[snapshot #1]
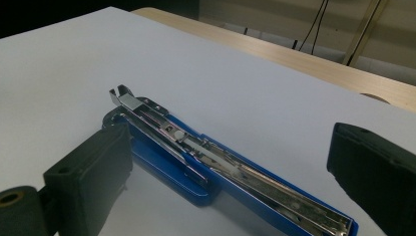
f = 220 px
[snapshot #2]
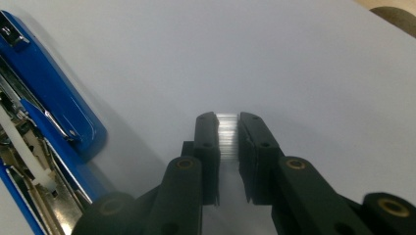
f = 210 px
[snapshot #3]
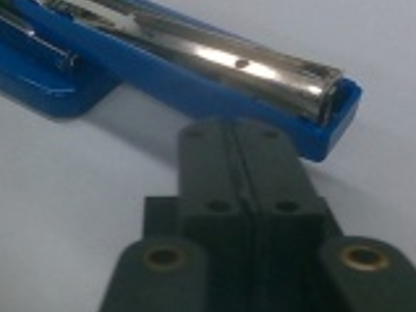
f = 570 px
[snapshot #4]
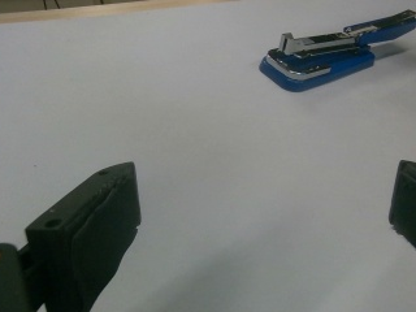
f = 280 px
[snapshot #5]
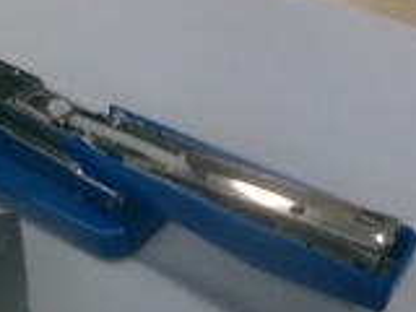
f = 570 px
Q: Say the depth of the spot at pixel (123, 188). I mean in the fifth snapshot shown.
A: 18.3 centimetres
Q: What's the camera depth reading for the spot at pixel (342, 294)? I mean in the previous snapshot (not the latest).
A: 13.4 centimetres
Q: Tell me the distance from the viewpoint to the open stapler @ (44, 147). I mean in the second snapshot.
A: 9.3 centimetres
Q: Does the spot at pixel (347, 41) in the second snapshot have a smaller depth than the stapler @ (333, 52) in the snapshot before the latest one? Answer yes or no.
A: yes
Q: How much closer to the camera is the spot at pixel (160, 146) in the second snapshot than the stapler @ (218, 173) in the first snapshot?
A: 2.5 centimetres
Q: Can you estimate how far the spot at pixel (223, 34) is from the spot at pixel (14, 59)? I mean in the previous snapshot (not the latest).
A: 21.1 centimetres
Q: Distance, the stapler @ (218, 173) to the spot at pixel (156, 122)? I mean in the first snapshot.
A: 7.1 centimetres
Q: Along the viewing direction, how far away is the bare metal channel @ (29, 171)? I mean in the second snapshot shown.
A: 9.0 centimetres
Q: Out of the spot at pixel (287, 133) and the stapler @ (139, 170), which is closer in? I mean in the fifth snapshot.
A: the stapler @ (139, 170)
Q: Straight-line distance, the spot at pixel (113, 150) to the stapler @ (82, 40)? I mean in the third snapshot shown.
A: 3.7 centimetres
